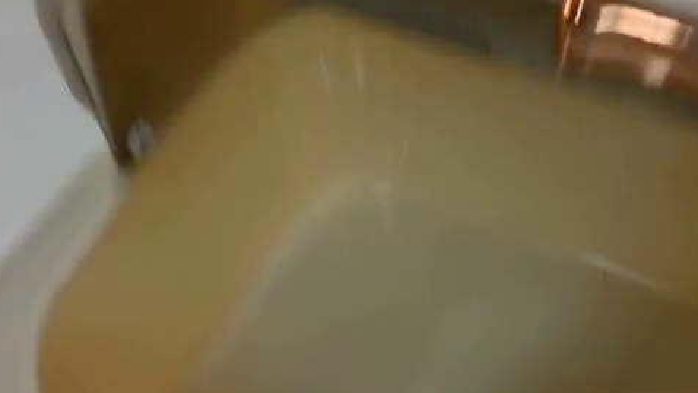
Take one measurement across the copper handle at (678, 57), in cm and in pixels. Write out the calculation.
Physical size ~ 1.3 cm
Opposite edges: (671, 88), (688, 17)
Apparent size = sqrt((688 - 671)**2 + (88 - 17)**2) = 73 px
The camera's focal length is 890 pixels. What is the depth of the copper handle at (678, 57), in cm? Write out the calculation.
Depth = focal length * physical size / apparent size = 890 * 1.3 / 73 = 15.8 cm
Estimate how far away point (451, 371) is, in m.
0.40
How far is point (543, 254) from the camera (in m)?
0.43
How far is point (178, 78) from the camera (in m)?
0.32
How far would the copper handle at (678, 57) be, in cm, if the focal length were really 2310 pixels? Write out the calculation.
Depth = focal length * physical size / apparent size = 2310 * 1.3 / 73 = 41.1 cm
